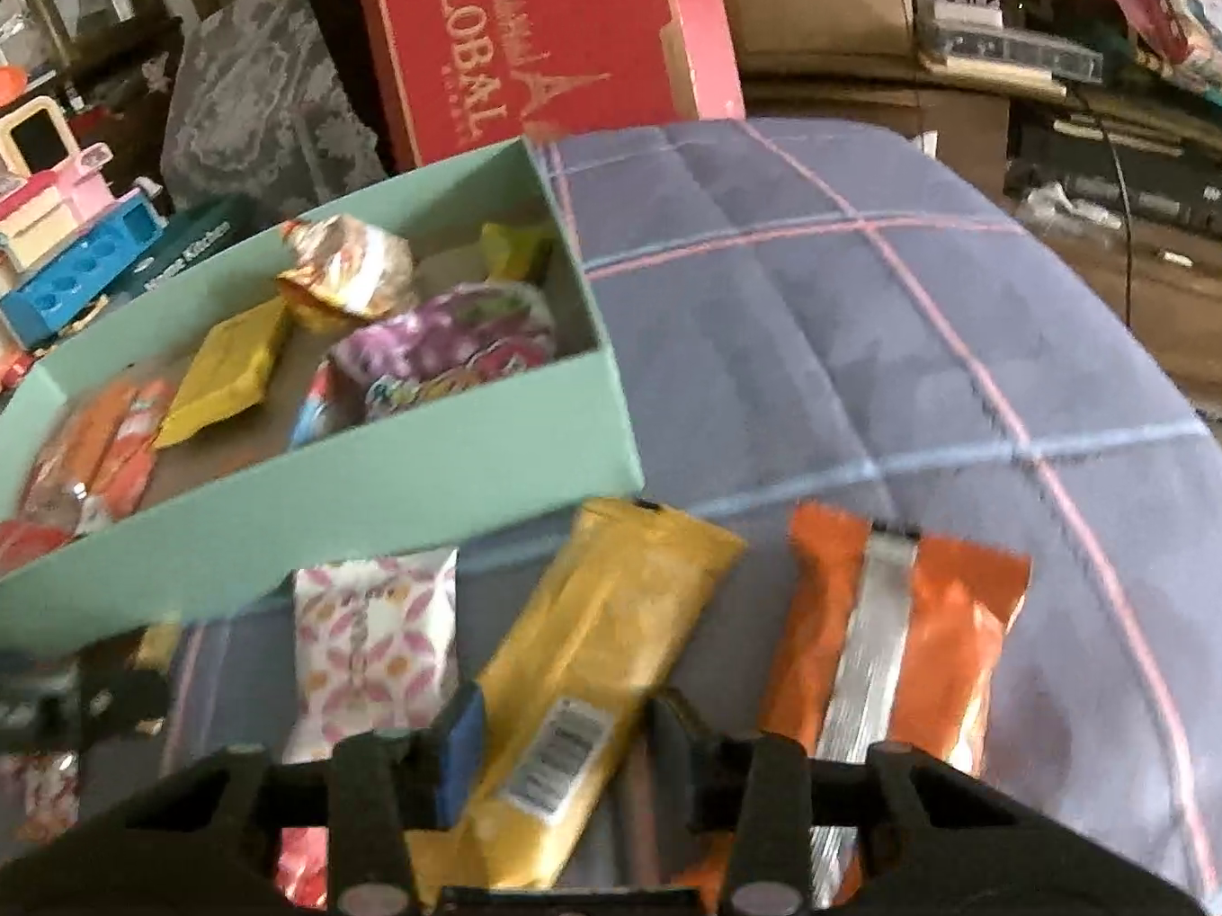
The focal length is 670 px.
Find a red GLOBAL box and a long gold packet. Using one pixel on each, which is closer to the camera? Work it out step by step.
Red GLOBAL box: at (488, 46), depth ≈ 49.4 cm
Long gold packet: at (613, 609), depth ≈ 17.3 cm
Comparison: 17.3 < 49.4
Answer: long gold packet
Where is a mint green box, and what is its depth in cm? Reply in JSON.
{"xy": [484, 459], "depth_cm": 20.1}
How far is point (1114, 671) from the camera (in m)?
0.138
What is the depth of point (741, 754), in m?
0.092
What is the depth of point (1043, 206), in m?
0.564
